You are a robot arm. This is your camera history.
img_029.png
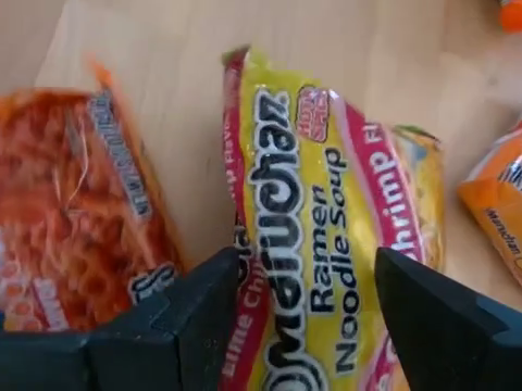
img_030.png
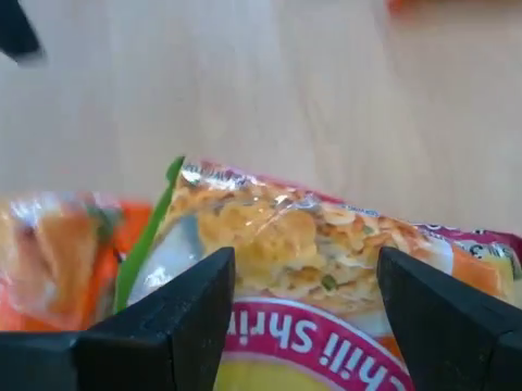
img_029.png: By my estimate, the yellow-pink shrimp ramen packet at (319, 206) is 10.3 centimetres from the camera.
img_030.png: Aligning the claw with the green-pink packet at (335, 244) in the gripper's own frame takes 1.0 centimetres right and 0.3 centimetres up.
